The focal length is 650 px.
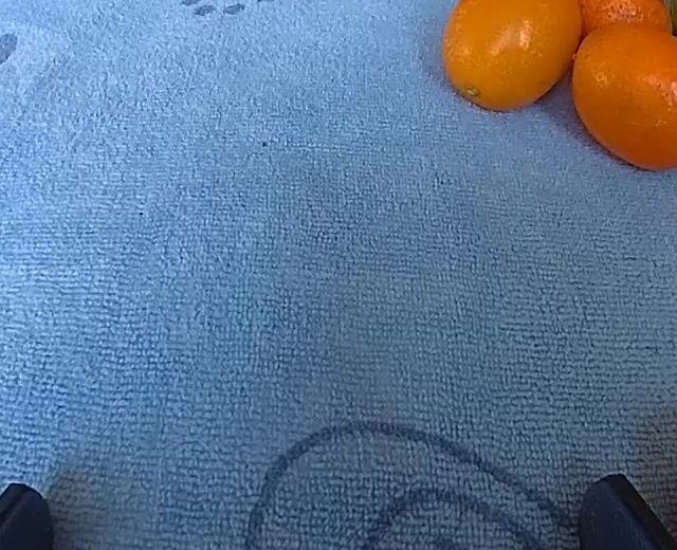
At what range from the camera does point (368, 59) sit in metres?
0.191

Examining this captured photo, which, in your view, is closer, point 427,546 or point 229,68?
point 427,546

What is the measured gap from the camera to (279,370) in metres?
0.127

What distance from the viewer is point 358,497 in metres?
0.111

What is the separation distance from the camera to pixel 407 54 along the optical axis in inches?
7.59

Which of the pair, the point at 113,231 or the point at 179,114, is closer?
the point at 113,231

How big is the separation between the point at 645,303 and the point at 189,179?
0.114 meters

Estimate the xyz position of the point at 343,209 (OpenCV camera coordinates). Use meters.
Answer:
(0.001, -0.015, 0.154)

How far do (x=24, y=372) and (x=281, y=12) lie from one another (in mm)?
147

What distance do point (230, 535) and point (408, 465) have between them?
35mm

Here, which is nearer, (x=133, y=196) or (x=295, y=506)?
(x=295, y=506)

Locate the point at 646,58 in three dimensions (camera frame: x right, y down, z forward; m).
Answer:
(0.078, -0.055, 0.145)

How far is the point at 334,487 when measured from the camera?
4.43 inches

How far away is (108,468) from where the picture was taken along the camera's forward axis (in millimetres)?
114

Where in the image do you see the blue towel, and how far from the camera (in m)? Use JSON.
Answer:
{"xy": [217, 239], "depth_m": 0.148}

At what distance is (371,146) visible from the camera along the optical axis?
0.167 m

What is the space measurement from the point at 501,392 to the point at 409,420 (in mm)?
19

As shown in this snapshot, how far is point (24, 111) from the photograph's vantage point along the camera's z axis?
0.183 meters
